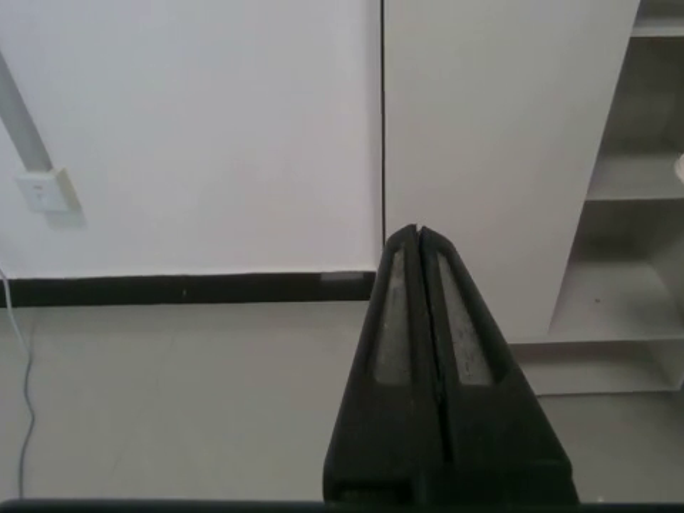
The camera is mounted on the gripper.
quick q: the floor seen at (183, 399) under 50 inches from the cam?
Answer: yes
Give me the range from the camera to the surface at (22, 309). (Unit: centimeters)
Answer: I'd say 84.6 centimeters.
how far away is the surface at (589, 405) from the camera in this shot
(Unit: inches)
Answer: Around 25.4 inches.
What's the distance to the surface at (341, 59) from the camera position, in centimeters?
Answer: It's 61.5 centimeters away.
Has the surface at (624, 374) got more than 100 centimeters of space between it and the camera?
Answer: no
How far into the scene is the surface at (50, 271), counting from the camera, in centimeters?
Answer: 81.6 centimeters.
